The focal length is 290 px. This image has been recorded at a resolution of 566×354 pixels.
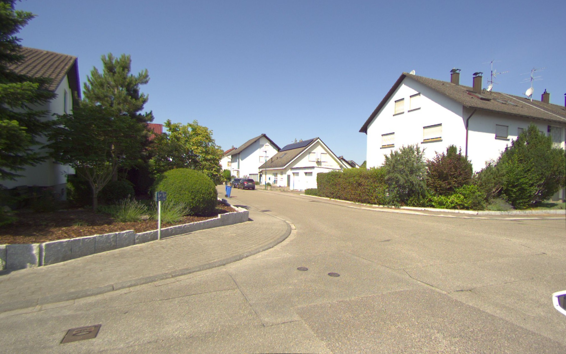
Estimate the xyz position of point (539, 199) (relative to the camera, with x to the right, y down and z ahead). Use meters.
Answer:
(18.92, 1.47, 21.62)

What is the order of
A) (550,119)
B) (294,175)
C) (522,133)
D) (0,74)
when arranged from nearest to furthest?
(0,74)
(522,133)
(550,119)
(294,175)

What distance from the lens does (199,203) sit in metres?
9.17

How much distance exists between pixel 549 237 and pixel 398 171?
8636mm

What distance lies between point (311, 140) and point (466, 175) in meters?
27.6

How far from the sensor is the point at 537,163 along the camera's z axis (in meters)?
17.7

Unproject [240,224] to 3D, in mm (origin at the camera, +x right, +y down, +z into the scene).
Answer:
(-1358, 1340, 8893)

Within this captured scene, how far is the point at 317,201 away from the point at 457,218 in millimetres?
8600

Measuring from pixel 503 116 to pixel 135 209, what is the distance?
2469cm

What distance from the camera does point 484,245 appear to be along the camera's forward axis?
23.7 feet

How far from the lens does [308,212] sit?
43.3ft

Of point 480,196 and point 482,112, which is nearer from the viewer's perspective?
point 480,196

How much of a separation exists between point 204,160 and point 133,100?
355cm

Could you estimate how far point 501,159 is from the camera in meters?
18.0

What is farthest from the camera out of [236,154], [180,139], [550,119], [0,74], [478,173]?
[236,154]

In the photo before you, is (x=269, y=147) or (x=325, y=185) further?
(x=269, y=147)

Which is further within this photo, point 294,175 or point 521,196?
point 294,175

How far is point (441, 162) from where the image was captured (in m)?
17.3

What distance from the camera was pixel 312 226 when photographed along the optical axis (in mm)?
9298

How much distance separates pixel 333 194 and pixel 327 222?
12.4m

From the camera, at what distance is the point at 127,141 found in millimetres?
9407

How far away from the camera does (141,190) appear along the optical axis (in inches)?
607

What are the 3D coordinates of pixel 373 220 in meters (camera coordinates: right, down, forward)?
(3.35, 1.51, 10.94)
